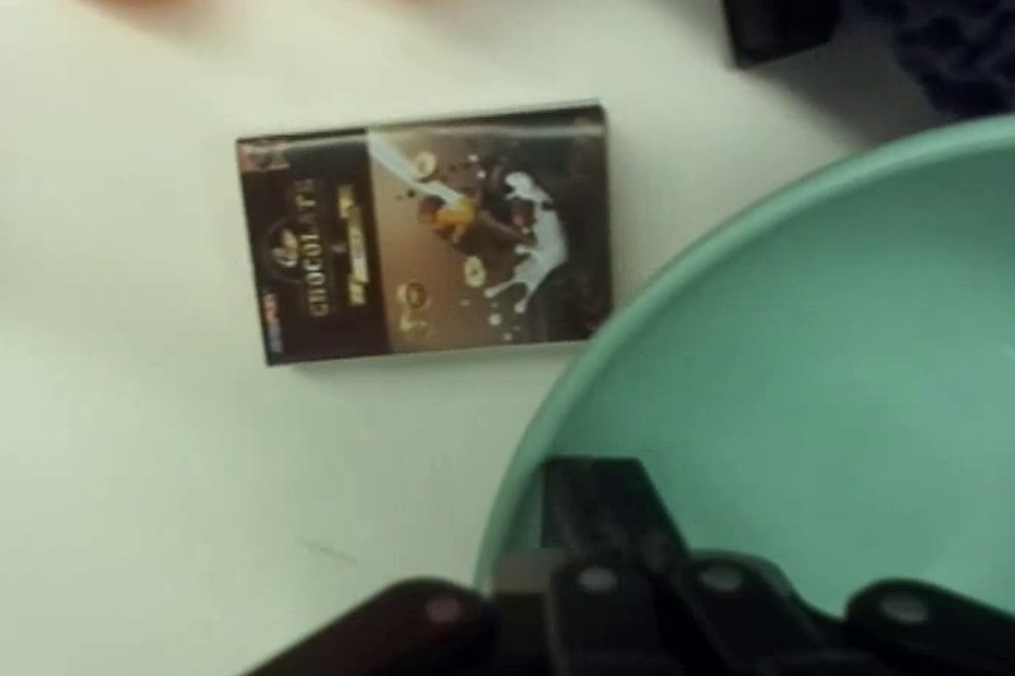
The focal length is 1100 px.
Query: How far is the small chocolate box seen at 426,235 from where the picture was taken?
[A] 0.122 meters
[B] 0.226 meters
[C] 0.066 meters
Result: [B] 0.226 meters
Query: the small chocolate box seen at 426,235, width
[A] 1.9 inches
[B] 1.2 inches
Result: [A] 1.9 inches
